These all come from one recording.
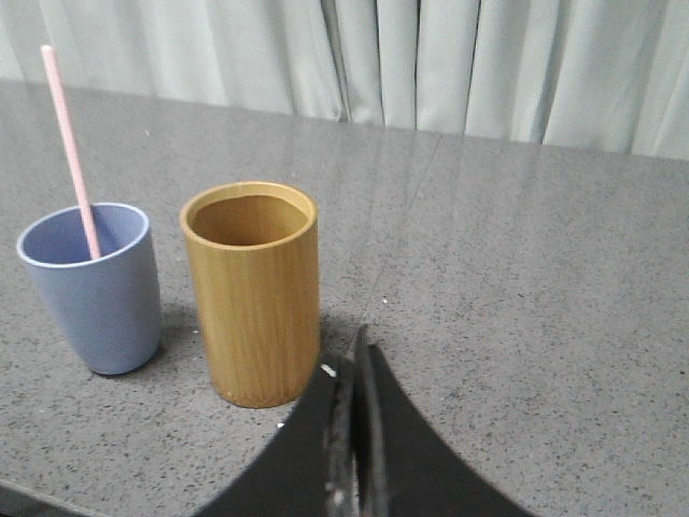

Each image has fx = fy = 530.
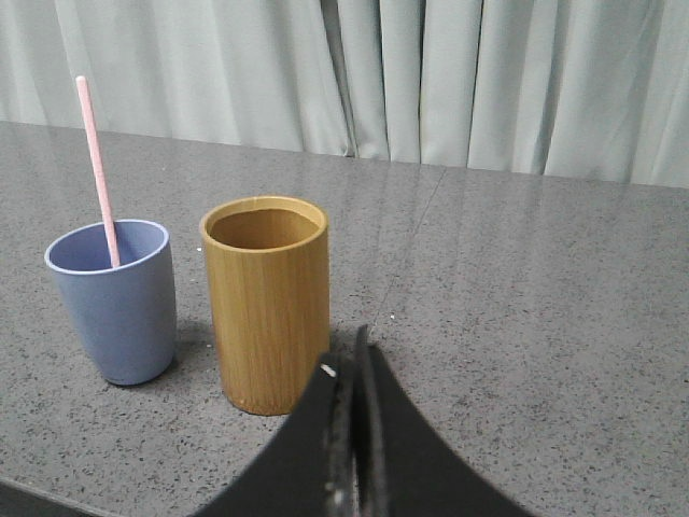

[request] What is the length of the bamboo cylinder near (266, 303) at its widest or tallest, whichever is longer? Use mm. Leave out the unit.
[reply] 151
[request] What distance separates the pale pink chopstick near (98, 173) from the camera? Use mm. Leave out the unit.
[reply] 393
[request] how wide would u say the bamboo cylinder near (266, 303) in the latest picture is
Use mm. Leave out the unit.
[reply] 77
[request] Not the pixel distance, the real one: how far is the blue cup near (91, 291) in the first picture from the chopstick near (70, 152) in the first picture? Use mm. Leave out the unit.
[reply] 104
